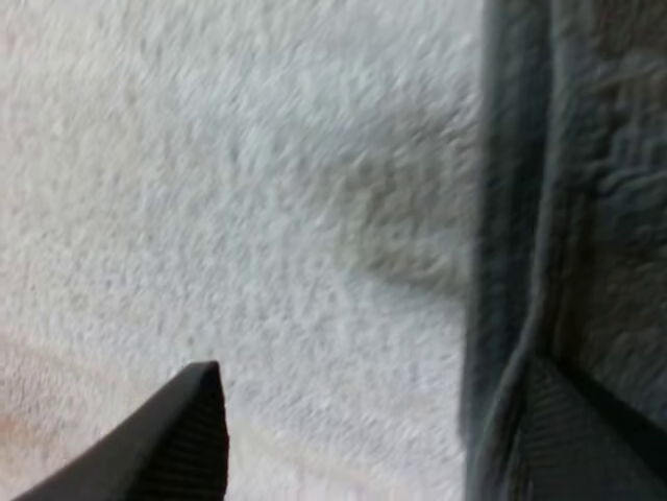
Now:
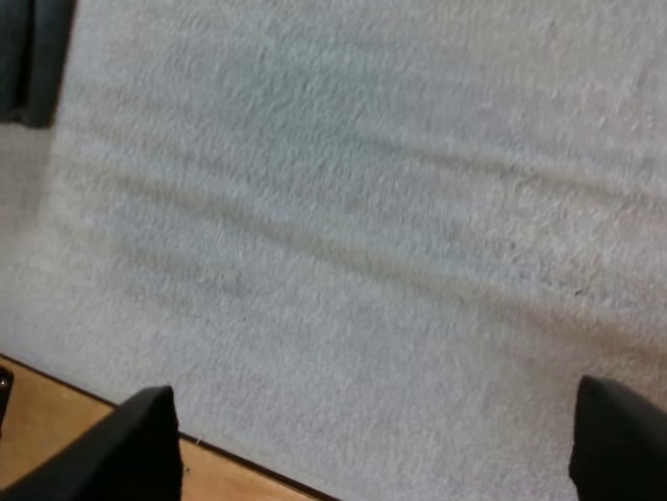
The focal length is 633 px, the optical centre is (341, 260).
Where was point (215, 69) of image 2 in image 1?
[60, 130]
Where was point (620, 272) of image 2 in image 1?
out of view
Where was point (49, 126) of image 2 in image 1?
out of view
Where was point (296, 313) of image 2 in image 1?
out of view
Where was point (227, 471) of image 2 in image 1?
out of view
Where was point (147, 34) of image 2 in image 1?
out of view
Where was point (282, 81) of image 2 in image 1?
[192, 150]
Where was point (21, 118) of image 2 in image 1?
out of view
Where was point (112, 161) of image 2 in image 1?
out of view
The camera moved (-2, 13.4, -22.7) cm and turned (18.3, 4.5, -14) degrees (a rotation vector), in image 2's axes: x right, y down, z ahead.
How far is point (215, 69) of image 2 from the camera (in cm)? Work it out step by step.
Match in image 1: (60, 130)
Lens distortion: small
Without the rotation = (60, 130) rotated by (-18.3, -4.5, 14) degrees = (24, 261)
Shift in y = 261 - 69 = 192 px
Pixels from centre = 261 - 260 = 1 px
Depth = (focal length · move down - pixels from centre · move ahead) / shift = (633 · 13.4 - 1 · (-22.7)) / 192 = (8482.2 - (-22.7)) / 192 = 8504.9 / 192 = 44.3 cm
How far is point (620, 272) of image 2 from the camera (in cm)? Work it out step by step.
Match in image 1: out of view, so can't triangulate
Estimated depth ≈ 32.2 cm
